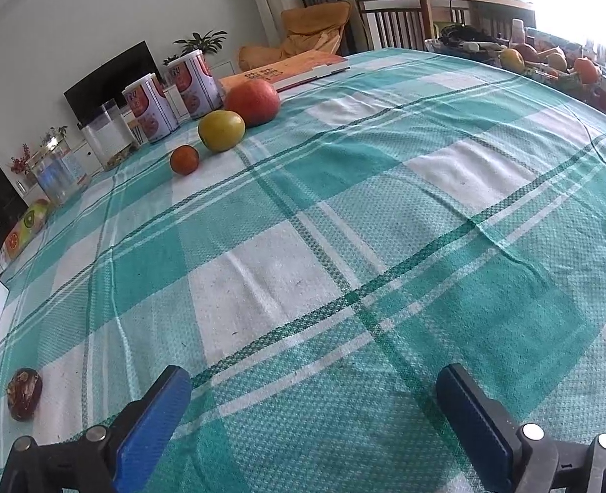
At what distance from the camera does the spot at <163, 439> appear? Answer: Roughly 0.079 m
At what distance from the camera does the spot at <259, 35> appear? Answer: Roughly 2.325 m
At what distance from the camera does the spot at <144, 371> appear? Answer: Roughly 0.142 m
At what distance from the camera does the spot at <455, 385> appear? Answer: Roughly 0.086 m
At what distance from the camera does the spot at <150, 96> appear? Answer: Roughly 0.415 m
